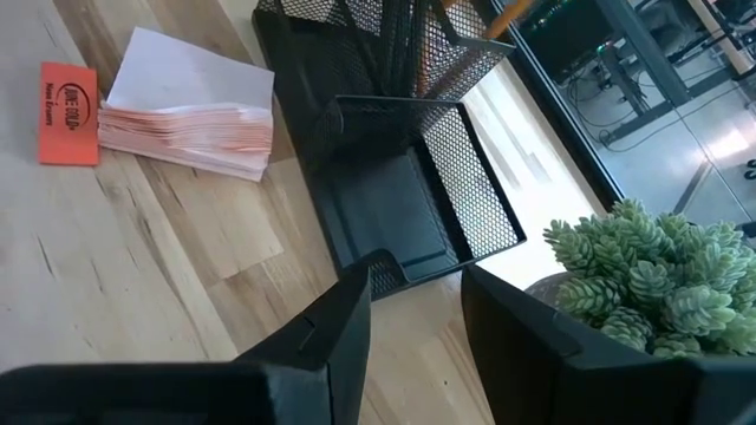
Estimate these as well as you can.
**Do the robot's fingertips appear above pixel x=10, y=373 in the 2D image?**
Yes.

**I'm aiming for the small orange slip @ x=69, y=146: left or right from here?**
Hmm, left.

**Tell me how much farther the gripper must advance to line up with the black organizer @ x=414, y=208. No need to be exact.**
Roughly 15 cm ahead of the tips.

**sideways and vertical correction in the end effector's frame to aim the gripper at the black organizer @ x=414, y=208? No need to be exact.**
Move 1 cm to the right and 3 cm down.

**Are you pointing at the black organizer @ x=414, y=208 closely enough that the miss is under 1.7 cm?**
no

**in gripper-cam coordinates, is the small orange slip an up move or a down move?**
In the picture, up.

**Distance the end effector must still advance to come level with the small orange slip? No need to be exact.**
That'd be 6 cm.

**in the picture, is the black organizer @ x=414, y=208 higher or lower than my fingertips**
In the picture, the black organizer @ x=414, y=208 appears higher than the fingertips.

